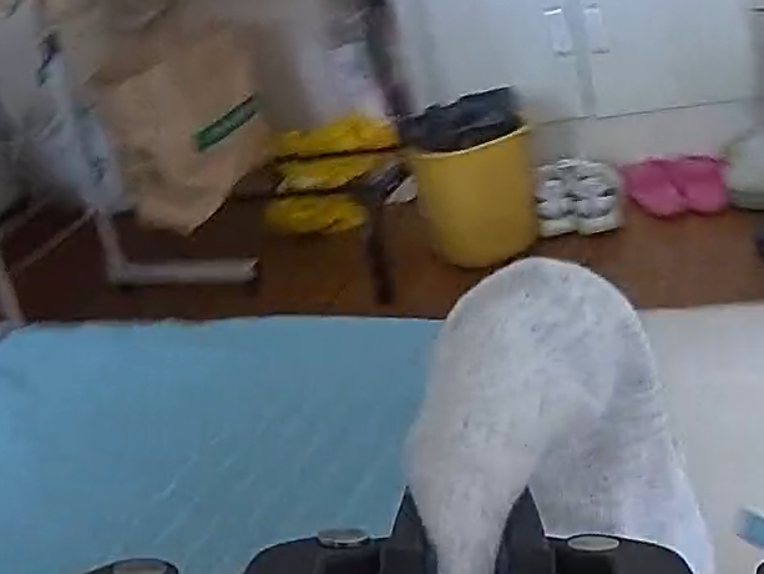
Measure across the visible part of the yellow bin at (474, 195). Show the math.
Real size ≈ 19.1 cm
Opposite edges: (424, 214), (532, 192)
Size in pixels = √((532 − 424)² + (214 − 192)²) = 110 px
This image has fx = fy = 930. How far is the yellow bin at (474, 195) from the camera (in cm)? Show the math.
Distance from the camera = focal length × real size / size in pixels = 930 × 19.1 / 110 = 161.5 cm
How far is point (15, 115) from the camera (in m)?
2.010
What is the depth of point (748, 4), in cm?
168.8
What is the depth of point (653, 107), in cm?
181.3
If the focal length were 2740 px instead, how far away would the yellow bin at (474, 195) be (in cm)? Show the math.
Distance from the camera = focal length × real size / size in pixels = 2740 × 19.1 / 110 = 475.8 cm
